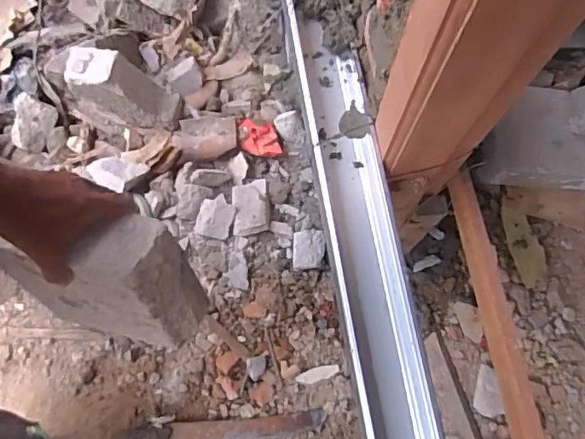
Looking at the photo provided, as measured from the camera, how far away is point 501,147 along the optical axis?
3.330ft

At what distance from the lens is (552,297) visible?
996mm

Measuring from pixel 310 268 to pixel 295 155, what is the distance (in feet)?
0.805

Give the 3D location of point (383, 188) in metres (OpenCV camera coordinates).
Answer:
(0.101, -0.034, 0.571)

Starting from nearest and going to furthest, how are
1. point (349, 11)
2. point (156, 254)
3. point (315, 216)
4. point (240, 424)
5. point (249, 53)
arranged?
point (156, 254) → point (349, 11) → point (240, 424) → point (315, 216) → point (249, 53)

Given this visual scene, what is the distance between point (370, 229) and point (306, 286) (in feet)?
1.502

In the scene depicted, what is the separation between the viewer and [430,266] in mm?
1014

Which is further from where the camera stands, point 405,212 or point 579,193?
point 579,193

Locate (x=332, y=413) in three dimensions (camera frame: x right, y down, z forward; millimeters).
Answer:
(74, 352, 961)

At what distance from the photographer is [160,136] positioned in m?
1.150

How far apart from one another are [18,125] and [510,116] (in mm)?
1020

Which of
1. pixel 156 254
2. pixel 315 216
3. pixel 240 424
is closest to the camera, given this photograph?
pixel 156 254

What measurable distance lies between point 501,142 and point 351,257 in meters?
0.582

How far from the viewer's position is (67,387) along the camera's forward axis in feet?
3.371

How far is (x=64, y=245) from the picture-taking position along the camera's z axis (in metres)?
0.532

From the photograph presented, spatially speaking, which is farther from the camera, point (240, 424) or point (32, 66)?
point (32, 66)

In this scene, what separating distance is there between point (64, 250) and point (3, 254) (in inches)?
4.09

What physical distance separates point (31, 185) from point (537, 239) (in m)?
0.898

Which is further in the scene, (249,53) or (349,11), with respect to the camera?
(249,53)

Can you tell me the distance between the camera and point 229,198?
3.612 ft

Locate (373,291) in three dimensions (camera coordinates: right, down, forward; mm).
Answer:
(94, 81, 592)

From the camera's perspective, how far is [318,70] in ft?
2.056

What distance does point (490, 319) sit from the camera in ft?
1.946
